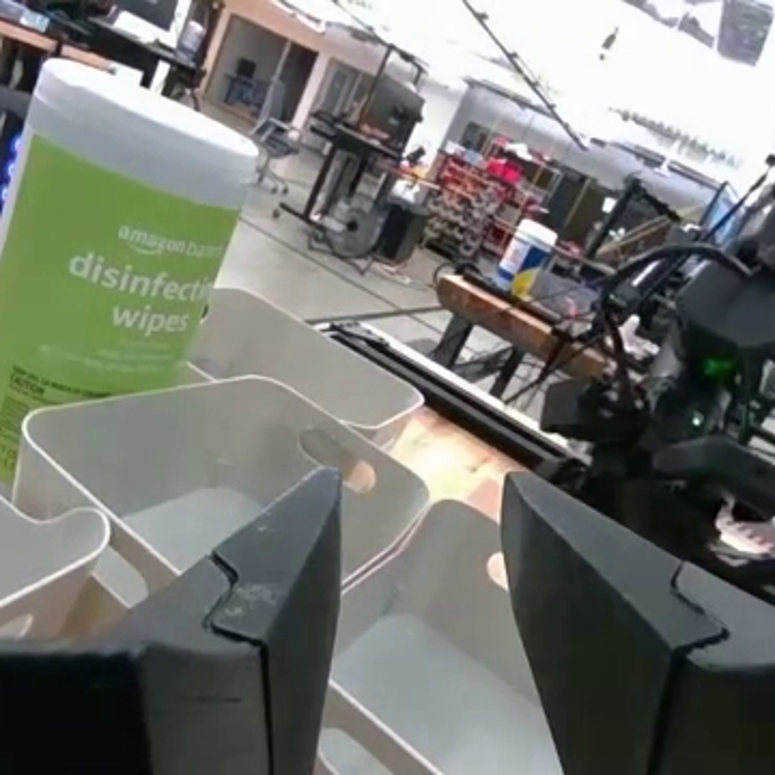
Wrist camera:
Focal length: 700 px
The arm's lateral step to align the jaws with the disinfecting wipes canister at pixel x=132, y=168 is 11.0 centimetres left.
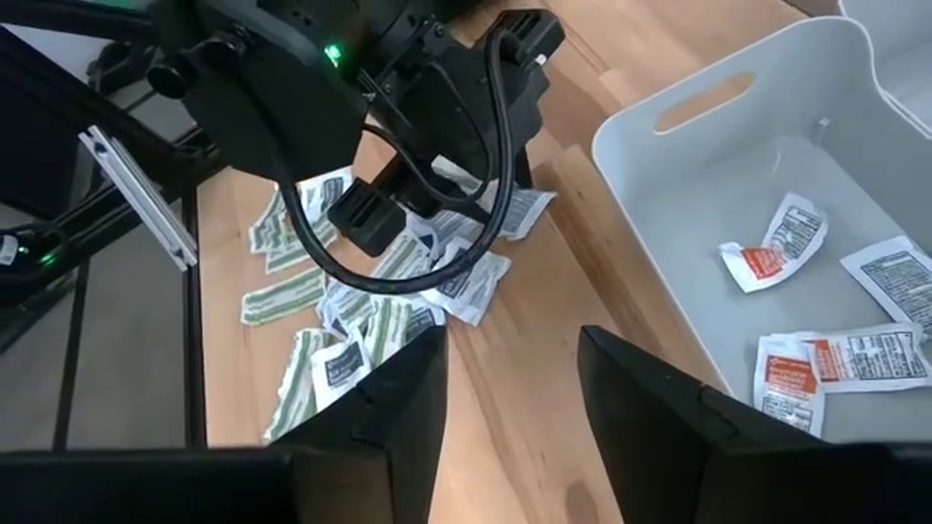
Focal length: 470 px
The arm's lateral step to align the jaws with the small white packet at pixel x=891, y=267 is 20.1 centimetres right.
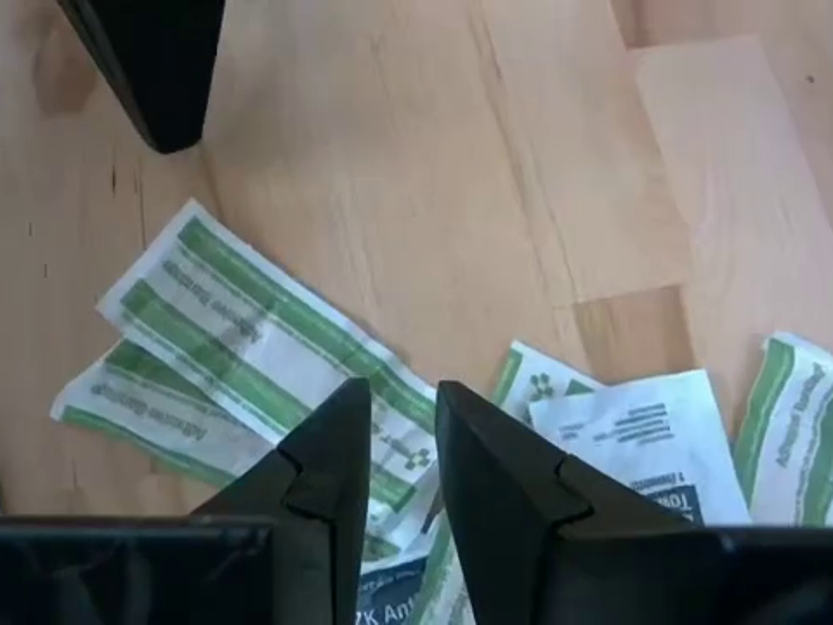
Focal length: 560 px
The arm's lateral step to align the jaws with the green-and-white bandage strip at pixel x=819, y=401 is 10.9 centimetres right.
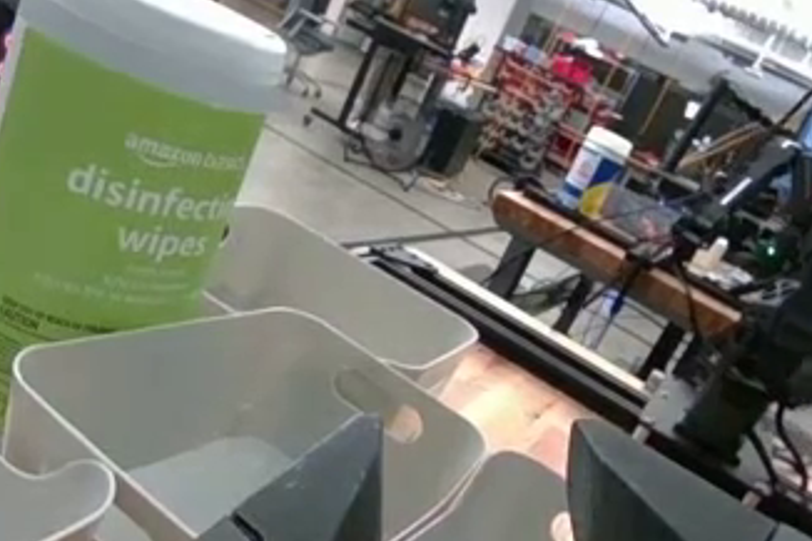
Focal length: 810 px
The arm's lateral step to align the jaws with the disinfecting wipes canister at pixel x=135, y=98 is 11.3 centimetres left.
